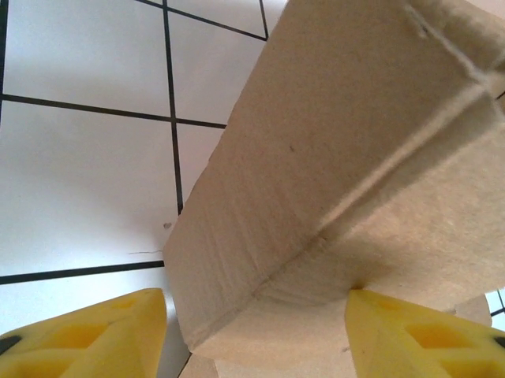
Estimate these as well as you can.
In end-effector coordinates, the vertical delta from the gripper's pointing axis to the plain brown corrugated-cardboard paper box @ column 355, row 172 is 4.7 cm up.
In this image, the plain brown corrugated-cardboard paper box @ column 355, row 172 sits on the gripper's right.
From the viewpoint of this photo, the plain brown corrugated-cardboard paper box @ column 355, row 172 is 6.6 cm away.
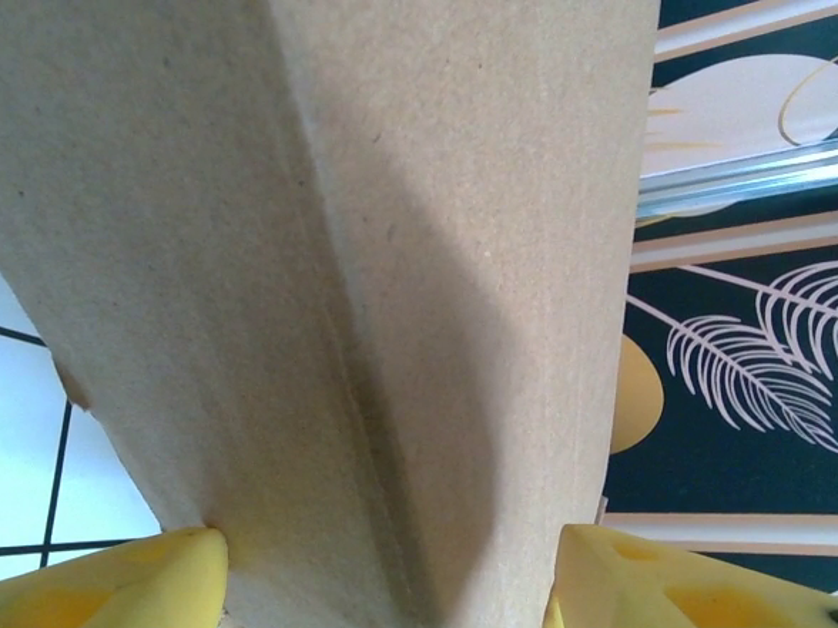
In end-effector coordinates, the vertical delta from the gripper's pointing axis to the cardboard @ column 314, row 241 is 5.8 cm up.
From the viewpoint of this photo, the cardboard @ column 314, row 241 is 5.0 cm away.
